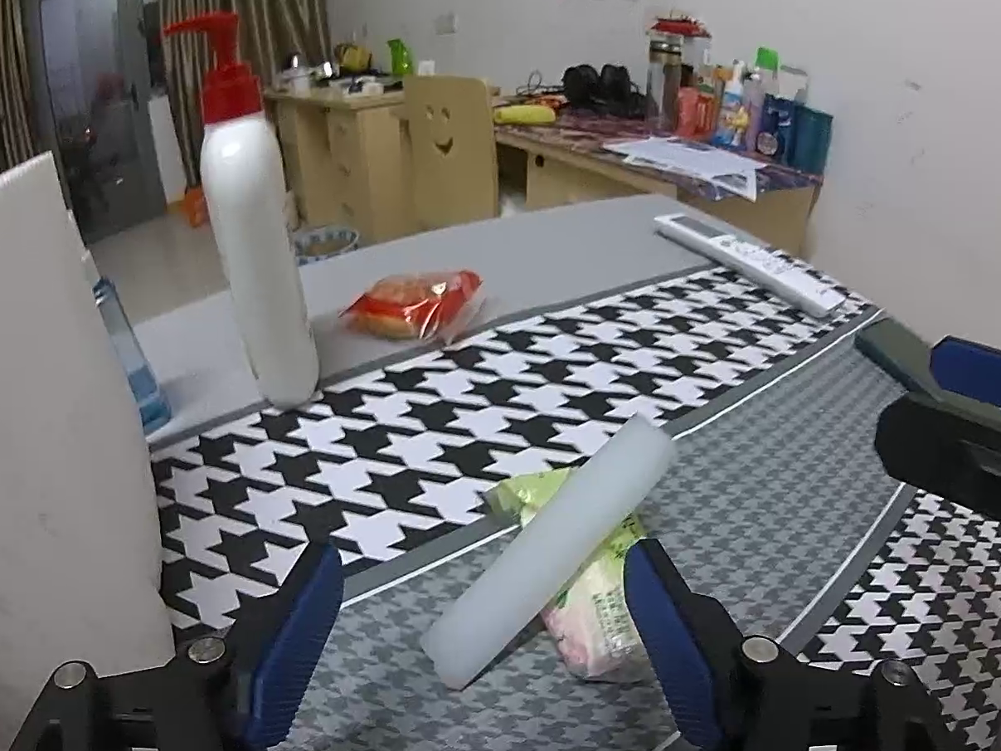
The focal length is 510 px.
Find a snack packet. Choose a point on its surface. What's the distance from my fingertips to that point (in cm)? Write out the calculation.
Where the fingertips would meet: at (481, 546), depth ≈ 13.1 cm
Snack packet: at (405, 305), depth ≈ 28.9 cm
Ahead = object depth - fingertip depth = 28.9 - 13.1 = 15.8 cm
Right of the fingertips ≈ -4.4 cm
Down from the fingertips ≈ -9.7 cm
Total distance = √(ahead² + right² + down²) = √(15.8² + (-4.4)² + (-9.7)²) = 19.1 cm
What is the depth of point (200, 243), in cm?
237.9
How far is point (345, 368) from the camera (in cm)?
27.9
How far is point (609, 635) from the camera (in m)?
0.138
